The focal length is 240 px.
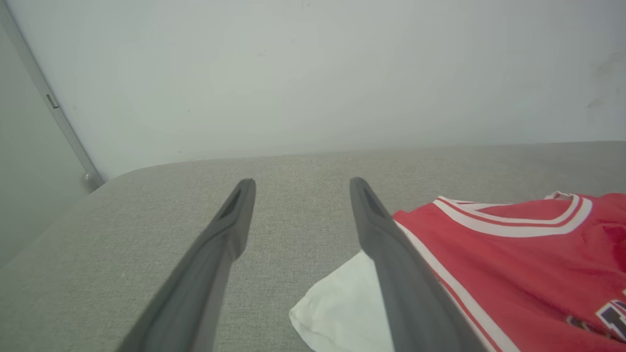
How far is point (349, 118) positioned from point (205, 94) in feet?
1.185

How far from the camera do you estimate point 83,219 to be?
32.1cm

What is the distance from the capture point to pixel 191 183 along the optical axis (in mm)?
378

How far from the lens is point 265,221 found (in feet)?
0.923

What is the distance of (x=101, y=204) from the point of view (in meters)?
0.351

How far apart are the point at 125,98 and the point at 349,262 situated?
26.61 inches

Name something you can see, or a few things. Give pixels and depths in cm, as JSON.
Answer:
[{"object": "T-shirt", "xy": [513, 254], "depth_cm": 20.1}]

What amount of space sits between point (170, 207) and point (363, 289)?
0.267 m

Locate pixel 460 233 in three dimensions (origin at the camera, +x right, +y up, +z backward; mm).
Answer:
(144, -63, -228)

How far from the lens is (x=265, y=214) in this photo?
293mm

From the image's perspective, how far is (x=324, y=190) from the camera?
330 millimetres

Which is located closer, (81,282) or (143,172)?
(81,282)

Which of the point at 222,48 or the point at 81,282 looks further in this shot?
the point at 222,48

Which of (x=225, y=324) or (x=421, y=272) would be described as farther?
(x=225, y=324)

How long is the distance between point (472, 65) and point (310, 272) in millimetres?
602

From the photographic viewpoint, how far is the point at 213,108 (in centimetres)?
60.4

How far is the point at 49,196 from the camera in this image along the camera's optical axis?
1.846ft

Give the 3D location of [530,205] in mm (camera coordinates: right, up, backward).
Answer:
(225, -38, -238)
